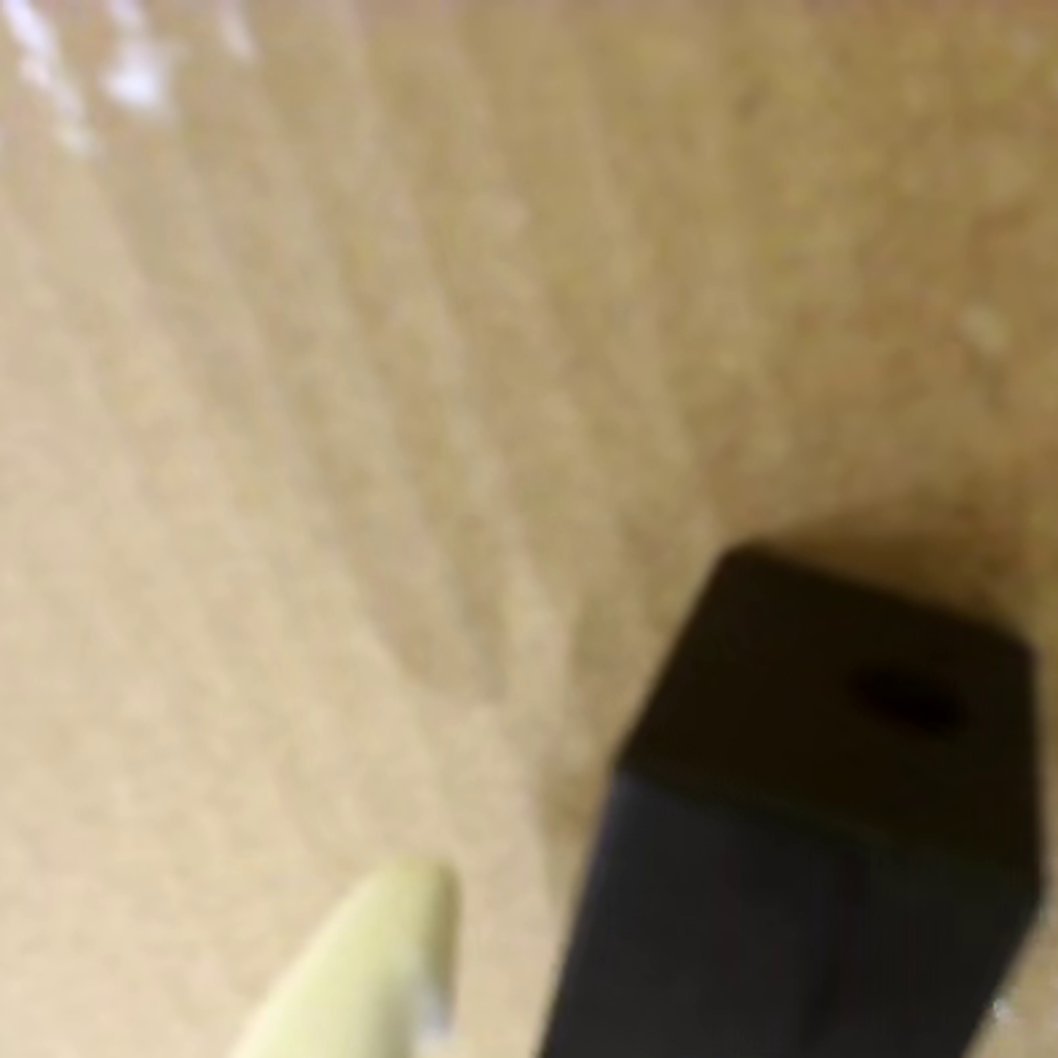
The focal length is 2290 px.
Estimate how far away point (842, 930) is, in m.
0.085
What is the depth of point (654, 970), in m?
0.087
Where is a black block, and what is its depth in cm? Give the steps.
Location: (815, 885)
Edge pixels: (579, 906), (982, 1016)
Size in pixels = √((982 - 579)² + (1016 - 906)²) = 418 px
Real size ≈ 1.6 cm
Distance = focal length · real size / size in pixels = 2290 · 1.6 / 418 = 8.8 cm
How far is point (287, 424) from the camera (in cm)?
9.7
